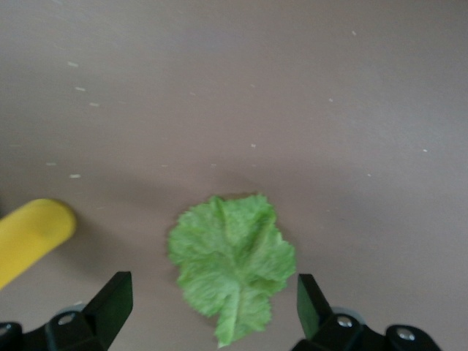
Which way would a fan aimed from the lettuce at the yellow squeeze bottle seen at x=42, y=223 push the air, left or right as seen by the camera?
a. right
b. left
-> b
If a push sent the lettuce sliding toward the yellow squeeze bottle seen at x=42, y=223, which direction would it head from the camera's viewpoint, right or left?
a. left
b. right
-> a
